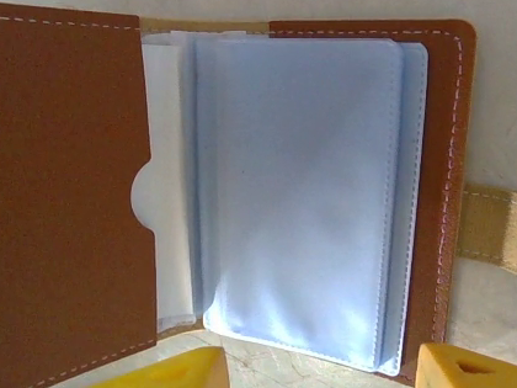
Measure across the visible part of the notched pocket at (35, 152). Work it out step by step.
Physical size ≈ 10.3 cm
Endpoints: (29, 7), (45, 387)
Apparent size = √((45 - 29)² + (387 - 7)²) = 380 px
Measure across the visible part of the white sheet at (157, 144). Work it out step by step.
Physical size ≈ 9.3 cm
Endpoints: (153, 43), (166, 328)
Apparent size = √((166 - 153)² + (328 - 43)²) = 285 px
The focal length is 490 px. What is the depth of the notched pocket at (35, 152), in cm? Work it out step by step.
Depth = focal length · physical size / apparent size = 490 · 10.3 / 380 = 13.3 cm
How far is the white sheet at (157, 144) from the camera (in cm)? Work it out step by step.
Depth = focal length · physical size / apparent size = 490 · 9.3 / 285 = 16.0 cm
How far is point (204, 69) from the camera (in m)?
0.149
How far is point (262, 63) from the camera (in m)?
0.141
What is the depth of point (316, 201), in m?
0.145
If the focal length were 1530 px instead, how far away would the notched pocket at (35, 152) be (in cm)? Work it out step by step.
Depth = focal length · physical size / apparent size = 1530 · 10.3 / 380 = 41.5 cm
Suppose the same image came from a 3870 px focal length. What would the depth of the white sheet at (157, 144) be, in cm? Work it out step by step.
Depth = focal length · physical size / apparent size = 3870 · 9.3 / 285 = 126.3 cm
